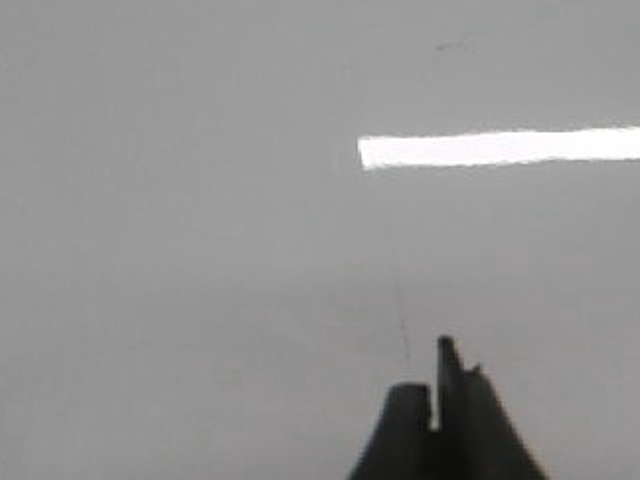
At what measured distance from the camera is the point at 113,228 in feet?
1.072

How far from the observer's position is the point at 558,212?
0.993 feet

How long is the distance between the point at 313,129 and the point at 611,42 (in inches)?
3.95

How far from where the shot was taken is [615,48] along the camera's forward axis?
0.302 metres

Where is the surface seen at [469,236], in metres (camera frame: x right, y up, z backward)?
(0.047, 0.001, -0.307)

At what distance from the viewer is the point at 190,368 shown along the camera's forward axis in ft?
1.059

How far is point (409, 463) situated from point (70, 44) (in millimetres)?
266

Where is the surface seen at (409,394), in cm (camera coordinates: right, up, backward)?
(1.0, -1.7, -10.7)

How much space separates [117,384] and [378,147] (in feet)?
0.373

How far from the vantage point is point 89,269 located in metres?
0.328

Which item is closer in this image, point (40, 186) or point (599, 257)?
point (599, 257)

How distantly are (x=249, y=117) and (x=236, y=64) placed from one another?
18 millimetres

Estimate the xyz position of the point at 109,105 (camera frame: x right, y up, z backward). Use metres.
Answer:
(-0.068, 0.044, -0.326)

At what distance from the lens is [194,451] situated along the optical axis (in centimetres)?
32.3

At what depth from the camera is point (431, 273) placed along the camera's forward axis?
30.8cm

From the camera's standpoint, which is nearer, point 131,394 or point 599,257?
point 599,257

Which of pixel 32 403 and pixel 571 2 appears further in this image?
pixel 32 403

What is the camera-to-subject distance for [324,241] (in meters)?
0.314

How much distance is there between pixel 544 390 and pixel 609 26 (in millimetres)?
118

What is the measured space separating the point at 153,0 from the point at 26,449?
0.495ft

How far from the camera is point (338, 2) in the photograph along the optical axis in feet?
1.034
